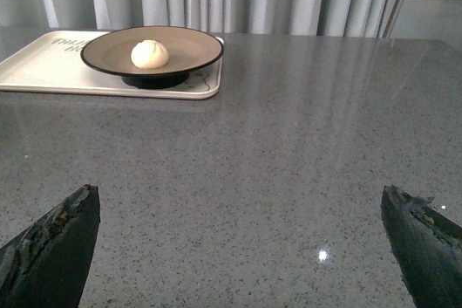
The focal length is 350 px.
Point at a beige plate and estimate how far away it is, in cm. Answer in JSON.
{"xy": [193, 50], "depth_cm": 58.7}
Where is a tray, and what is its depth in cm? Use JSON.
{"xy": [49, 65], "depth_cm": 60.2}
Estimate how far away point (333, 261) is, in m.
0.271
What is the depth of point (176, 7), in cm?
75.6
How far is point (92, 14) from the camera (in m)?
0.823
